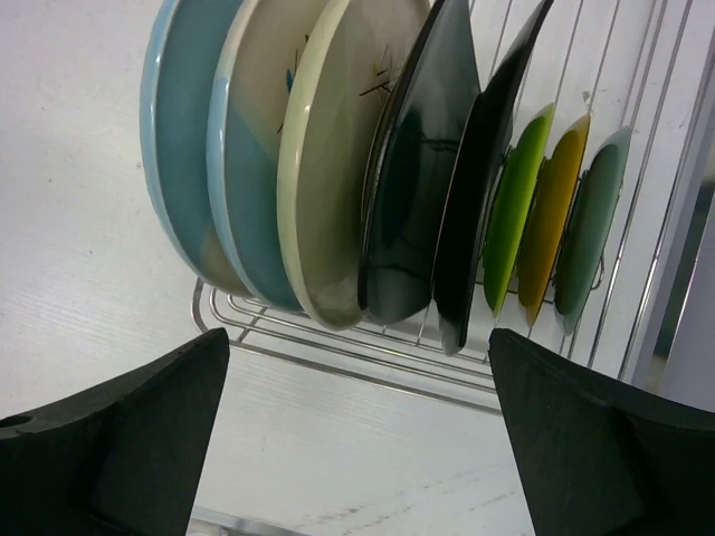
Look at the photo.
what is distance of the spot seen at (374, 88) to the camera
Give it in meters. Just the number. 0.216
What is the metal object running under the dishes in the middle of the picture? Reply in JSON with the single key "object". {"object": "wire dish rack"}
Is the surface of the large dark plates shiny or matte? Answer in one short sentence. The large dark plates have a shiny, glossy surface.
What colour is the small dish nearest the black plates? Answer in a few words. Bright lime green
Is point (336, 381) or is point (345, 317) the farther one from the camera? point (336, 381)
